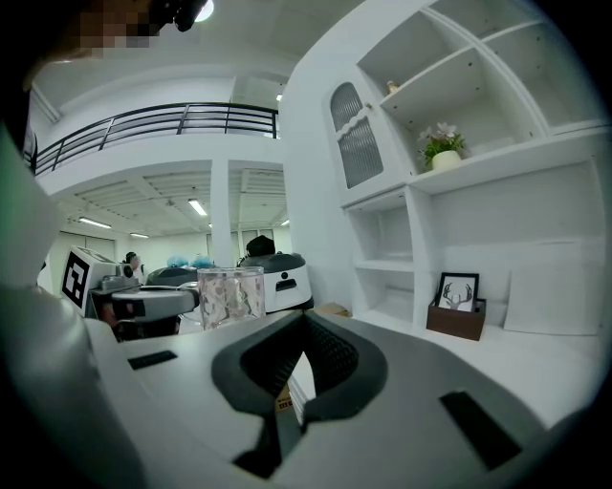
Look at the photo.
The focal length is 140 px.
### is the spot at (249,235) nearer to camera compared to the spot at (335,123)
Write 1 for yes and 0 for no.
0

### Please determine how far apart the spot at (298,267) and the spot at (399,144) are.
Roughly 38.9 in

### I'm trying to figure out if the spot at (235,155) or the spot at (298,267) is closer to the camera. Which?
The spot at (298,267)

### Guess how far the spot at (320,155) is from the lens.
Roughly 43.4 in

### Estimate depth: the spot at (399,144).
Roughly 14.5 in

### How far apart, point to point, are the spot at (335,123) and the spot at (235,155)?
Roughly 66.9 in

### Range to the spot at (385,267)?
Roughly 17.9 in

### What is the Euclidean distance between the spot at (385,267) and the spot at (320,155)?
Roughly 41.7 in

